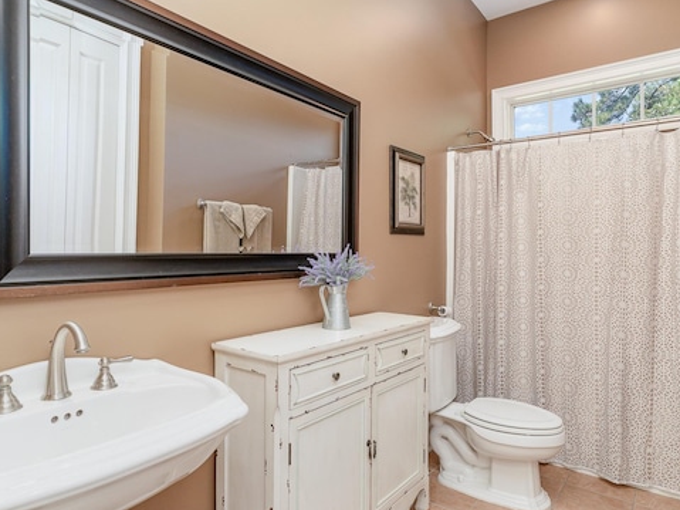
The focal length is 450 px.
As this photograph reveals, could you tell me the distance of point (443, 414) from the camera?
2389mm

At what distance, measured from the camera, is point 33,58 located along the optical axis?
3.54ft

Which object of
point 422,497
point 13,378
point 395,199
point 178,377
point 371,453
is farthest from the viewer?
point 395,199

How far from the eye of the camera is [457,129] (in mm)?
3113

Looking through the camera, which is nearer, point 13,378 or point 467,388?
point 13,378

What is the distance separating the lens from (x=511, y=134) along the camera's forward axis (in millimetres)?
3508

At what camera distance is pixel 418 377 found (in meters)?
1.99

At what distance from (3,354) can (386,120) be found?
1953mm

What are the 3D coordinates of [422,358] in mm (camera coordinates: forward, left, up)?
(2028, -375, -471)

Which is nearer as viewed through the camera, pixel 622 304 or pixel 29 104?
pixel 29 104

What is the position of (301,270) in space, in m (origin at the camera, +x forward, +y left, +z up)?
(1.86, 0.16, -0.06)

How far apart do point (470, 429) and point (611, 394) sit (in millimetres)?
833

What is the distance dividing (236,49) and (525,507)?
7.73ft

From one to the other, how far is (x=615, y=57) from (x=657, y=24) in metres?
0.28

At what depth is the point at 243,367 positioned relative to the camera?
144cm

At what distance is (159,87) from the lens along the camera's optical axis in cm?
135

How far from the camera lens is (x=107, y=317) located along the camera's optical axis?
123 cm

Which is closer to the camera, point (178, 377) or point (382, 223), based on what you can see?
point (178, 377)

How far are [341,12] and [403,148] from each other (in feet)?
2.59

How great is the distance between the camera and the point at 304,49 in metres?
1.86

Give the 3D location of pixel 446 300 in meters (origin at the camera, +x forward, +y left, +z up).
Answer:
(3.00, -0.72, -0.31)

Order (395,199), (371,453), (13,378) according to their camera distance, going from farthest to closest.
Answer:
(395,199) → (371,453) → (13,378)

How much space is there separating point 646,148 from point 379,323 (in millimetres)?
1704
